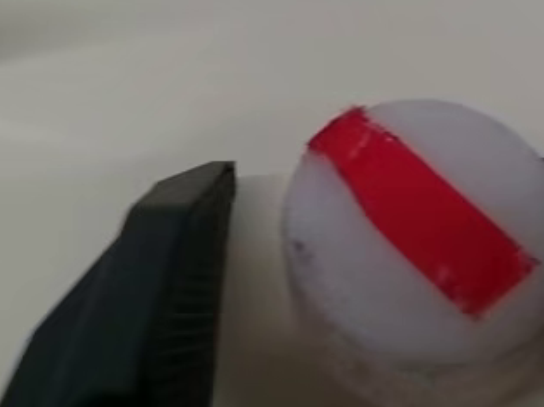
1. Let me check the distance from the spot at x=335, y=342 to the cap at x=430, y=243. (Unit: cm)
1.7cm.
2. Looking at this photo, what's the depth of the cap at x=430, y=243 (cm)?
7.7cm.
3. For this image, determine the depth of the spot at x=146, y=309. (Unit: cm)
6.6cm.
